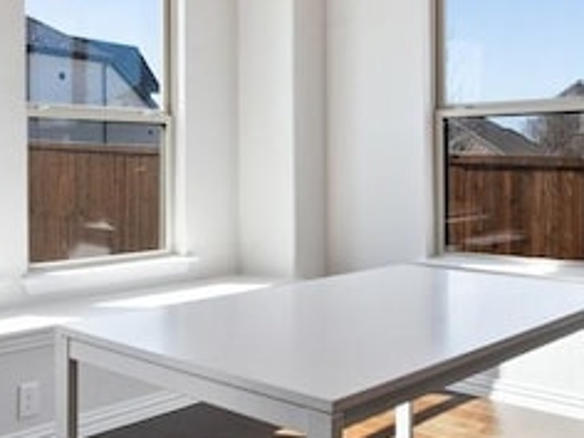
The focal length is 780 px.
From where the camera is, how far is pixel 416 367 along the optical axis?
58.1 inches

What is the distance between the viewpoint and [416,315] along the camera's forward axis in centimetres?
194

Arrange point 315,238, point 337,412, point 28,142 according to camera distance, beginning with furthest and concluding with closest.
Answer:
1. point 315,238
2. point 28,142
3. point 337,412

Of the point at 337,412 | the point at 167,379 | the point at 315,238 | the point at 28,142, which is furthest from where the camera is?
the point at 315,238

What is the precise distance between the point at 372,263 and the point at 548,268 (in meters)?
0.93

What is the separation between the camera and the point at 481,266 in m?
3.73

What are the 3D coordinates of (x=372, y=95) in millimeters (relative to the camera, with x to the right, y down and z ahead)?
(422, -657, 4055)

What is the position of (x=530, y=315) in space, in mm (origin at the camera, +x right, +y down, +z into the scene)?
(588, 234, 1936)

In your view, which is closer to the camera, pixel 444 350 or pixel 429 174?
pixel 444 350

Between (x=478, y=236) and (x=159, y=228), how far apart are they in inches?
64.6

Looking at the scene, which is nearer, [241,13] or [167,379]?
[167,379]

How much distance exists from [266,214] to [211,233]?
0.32 meters

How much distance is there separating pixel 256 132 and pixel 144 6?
0.89 meters

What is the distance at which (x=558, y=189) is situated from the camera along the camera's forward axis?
356cm

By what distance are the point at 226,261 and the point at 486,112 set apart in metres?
1.61

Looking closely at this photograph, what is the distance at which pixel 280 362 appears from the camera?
150 centimetres

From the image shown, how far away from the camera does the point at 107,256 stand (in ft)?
12.6

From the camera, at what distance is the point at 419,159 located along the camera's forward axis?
3895 millimetres

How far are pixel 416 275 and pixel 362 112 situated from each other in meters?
1.71

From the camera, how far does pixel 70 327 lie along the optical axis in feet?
5.68

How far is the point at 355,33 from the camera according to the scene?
4094 mm

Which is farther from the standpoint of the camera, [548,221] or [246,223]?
[246,223]

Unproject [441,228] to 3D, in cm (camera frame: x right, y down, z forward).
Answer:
(75, 4, 393)
